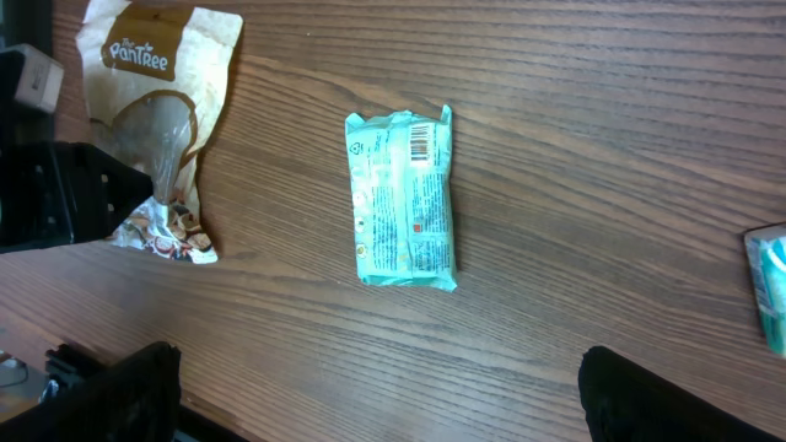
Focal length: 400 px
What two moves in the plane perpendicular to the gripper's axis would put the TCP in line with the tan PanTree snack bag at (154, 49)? Move the gripper 190 millimeters left and 64 millimeters up.
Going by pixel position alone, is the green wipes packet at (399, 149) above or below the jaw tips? In the image, the green wipes packet at (399, 149) is above the jaw tips.
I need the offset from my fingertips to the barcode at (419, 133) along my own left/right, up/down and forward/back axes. Move the gripper 19 millimeters right, 12 millimeters up and 196 millimeters forward.
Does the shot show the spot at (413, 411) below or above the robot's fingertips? In the shot, the spot at (413, 411) is below the robot's fingertips.
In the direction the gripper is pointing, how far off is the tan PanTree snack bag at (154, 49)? 270 millimeters from the fingertips.
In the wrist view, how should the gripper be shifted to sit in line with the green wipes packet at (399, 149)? 6 millimeters right and 2 millimeters up, then it's aligned.
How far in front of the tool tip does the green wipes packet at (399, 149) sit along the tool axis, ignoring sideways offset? 196 millimeters along the approach axis.
